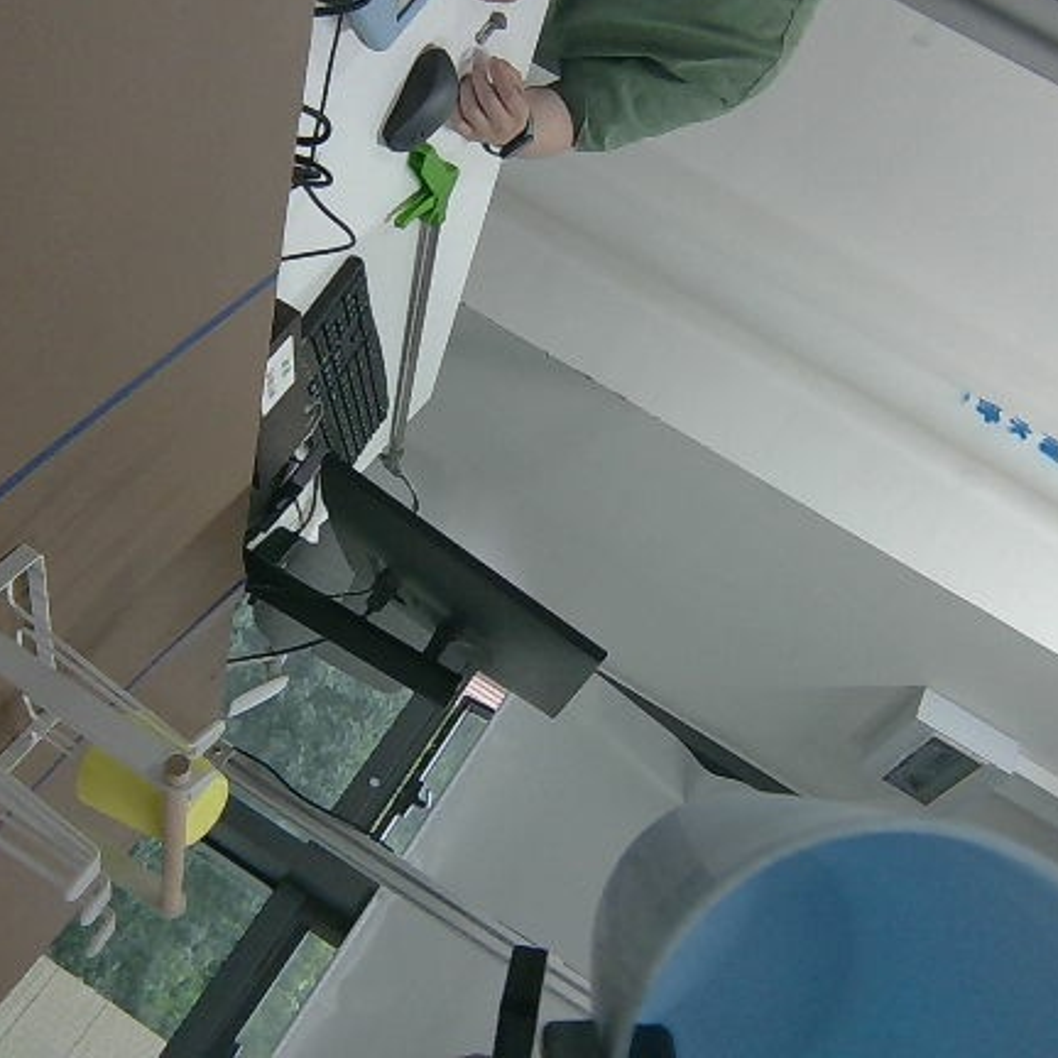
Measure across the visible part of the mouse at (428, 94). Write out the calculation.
True size ≈ 10.2 cm
Edge pixels: (401, 150), (449, 54)
Apparent size = √((449 − 401)² + (150 − 54)²) = 107 px
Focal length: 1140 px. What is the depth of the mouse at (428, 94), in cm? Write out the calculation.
Depth = focal length × true size / apparent size = 1140 × 10.2 / 107 = 108.7 cm
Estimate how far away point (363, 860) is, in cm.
134.7
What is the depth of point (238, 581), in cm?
112.2
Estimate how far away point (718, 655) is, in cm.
283.0
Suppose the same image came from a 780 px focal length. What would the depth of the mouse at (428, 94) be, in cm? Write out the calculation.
Depth = focal length × true size / apparent size = 780 × 10.2 / 107 = 74.4 cm
